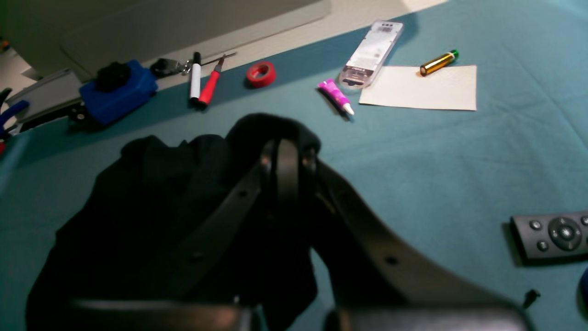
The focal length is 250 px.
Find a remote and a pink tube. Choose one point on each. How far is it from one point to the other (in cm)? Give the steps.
Remote: pixel (552, 233), depth ≈ 21.5 cm
Pink tube: pixel (327, 85), depth ≈ 37.3 cm
Gap in the image plane ≈ 24.9 cm
Depth gap = 37.3 - 21.5 = 15.8 cm
Distance = sqrt(gap in the image plane^2 + depth gap^2) = sqrt(24.9^2 + 15.8^2) = 29.5 cm
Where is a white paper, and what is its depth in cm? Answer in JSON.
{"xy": [443, 90], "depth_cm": 33.7}
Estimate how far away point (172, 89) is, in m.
0.465
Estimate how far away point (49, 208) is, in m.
0.366
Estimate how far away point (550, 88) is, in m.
0.308
